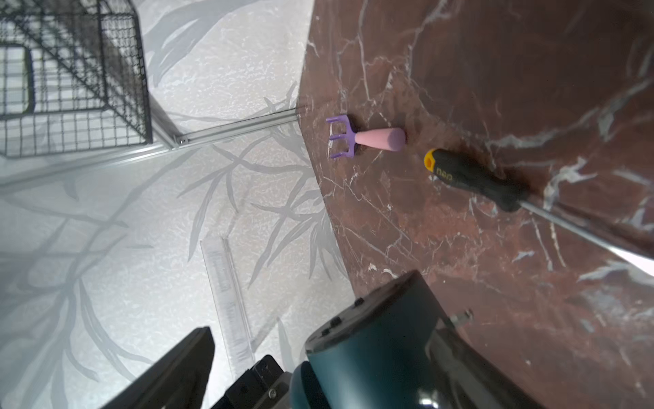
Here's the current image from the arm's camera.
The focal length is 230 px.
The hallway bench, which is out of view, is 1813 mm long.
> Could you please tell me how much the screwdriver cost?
Sorry, the photo can't show that.
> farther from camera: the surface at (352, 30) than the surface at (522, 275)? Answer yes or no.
yes
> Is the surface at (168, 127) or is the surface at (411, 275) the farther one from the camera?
surface at (168, 127)
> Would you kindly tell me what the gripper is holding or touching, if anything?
I can't be certain, as the dark teal, rounded object beside the dark fingers may be held or may be part of the gripper itself.
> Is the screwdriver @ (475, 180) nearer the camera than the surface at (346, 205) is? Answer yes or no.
yes
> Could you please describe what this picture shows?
A tilted view shows a small purple and pink fork-like tool and a screwdriver on a reddish-brown marbled surface, with a dark gripper and teal object in the foreground and a black wire basket by a leaf-patterned wall.
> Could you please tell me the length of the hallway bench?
The hallway bench is 1813 mm long.
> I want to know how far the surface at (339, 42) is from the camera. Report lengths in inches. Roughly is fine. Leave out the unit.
14
